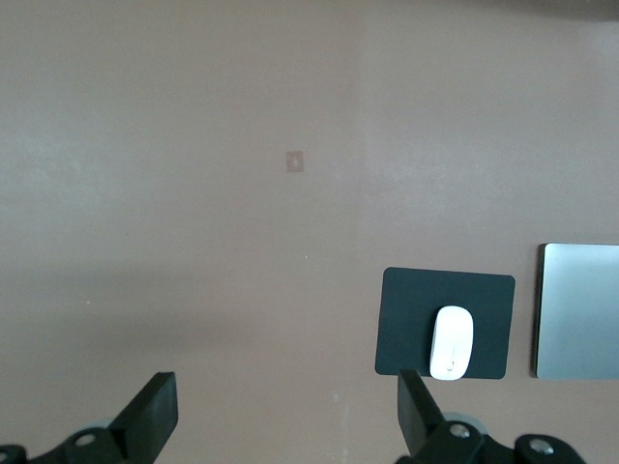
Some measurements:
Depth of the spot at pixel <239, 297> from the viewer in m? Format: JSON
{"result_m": 0.533}
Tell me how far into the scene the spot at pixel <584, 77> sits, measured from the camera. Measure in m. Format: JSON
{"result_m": 0.554}
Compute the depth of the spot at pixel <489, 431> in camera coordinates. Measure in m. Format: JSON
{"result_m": 0.585}
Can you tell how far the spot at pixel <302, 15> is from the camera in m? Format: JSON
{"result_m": 0.512}
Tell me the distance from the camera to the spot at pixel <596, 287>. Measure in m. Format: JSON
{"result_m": 0.577}
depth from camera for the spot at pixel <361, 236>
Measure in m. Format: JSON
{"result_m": 0.543}
